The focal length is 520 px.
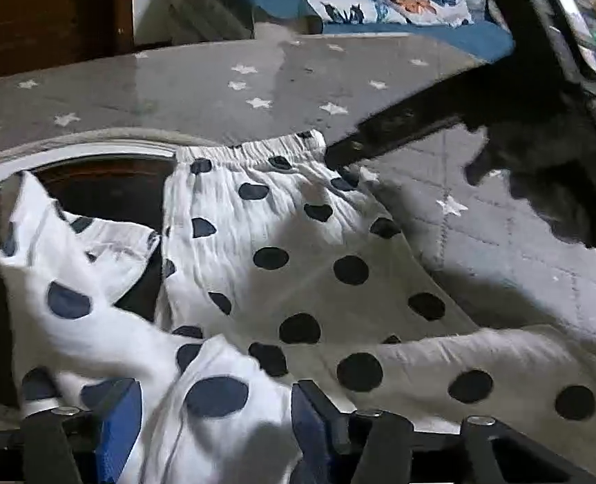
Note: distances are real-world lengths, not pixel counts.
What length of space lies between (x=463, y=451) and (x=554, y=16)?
20.4 centimetres

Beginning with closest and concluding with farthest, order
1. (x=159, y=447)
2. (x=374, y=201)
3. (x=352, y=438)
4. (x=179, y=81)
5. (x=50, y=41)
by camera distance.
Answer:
(x=352, y=438) → (x=159, y=447) → (x=374, y=201) → (x=179, y=81) → (x=50, y=41)

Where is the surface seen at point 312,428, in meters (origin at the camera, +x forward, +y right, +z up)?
(0.113, 0.004, -0.043)

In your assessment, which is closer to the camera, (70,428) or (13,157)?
(70,428)

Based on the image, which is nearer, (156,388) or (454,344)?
(156,388)

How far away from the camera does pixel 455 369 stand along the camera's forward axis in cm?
20.2

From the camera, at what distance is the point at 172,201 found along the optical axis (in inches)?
12.91

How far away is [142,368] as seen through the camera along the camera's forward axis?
18.0cm

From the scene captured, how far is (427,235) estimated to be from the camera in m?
0.34

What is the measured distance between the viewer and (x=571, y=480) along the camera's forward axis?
7.1 cm

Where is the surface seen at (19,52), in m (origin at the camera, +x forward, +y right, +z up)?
(1.988, -1.235, 0.894)

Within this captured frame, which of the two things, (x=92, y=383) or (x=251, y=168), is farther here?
(x=251, y=168)

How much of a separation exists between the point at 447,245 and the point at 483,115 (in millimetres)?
109

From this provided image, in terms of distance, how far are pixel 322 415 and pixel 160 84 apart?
1.469 feet

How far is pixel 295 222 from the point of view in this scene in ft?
1.07

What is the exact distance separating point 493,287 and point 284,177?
0.16 metres

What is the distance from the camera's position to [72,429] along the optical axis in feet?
0.30

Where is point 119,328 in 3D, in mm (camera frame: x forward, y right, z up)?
(190, -69, -34)

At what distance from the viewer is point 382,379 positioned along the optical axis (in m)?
0.20

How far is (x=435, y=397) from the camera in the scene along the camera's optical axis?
0.640 feet

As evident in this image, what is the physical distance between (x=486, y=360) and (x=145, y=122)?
33.4cm

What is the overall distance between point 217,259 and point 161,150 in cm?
14.1

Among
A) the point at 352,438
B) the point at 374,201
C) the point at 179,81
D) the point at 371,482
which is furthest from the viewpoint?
the point at 179,81
